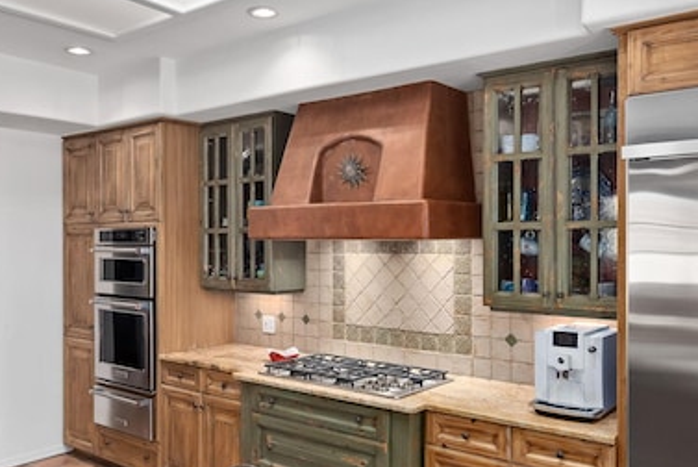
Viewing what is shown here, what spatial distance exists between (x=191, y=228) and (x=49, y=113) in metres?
1.15

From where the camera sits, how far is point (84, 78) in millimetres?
4440

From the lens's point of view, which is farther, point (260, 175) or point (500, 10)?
point (260, 175)

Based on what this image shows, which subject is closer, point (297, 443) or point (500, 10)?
point (500, 10)

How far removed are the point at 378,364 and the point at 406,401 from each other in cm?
74

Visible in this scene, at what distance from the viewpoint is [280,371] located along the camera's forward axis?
11.6 ft

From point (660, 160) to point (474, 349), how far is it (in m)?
1.50

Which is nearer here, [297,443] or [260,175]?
[297,443]

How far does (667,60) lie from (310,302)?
2547 mm

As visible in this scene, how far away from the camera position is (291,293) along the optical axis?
4.32 m

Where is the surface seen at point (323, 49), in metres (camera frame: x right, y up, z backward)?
(-0.13, 0.93, -3.42)

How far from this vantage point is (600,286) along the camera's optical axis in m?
2.78

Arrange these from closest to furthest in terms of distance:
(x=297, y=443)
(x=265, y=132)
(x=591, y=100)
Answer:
(x=591, y=100) < (x=297, y=443) < (x=265, y=132)

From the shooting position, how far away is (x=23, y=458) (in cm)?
465

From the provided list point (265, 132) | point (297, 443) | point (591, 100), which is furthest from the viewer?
point (265, 132)

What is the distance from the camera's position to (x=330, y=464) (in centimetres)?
320

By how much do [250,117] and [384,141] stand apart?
44.4 inches

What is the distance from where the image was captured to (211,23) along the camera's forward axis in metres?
3.47

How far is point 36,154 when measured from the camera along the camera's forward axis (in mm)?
4757

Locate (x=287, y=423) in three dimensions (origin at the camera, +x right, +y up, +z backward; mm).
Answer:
(-306, -947, -3370)

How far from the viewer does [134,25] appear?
3520 mm

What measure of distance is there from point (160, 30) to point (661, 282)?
272 centimetres

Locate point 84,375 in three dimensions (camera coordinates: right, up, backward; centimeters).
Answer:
(-188, -100, -477)
